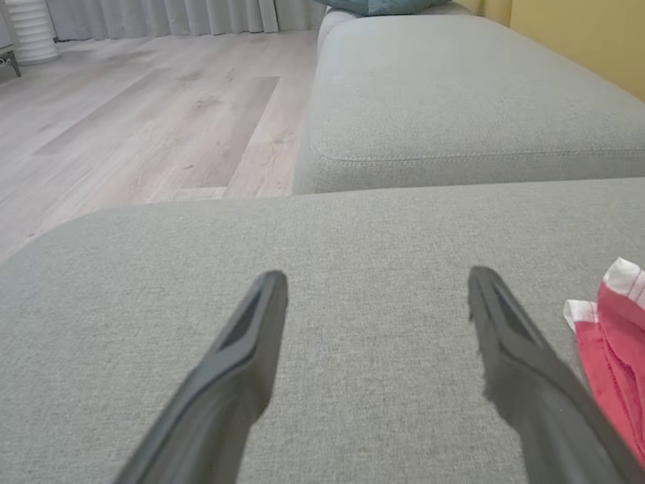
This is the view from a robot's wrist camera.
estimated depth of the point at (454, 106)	64.4 cm
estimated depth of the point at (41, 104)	217.7 cm
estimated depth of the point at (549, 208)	36.4 cm
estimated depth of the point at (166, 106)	201.7 cm
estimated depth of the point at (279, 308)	9.6 cm
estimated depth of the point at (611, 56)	82.9 cm
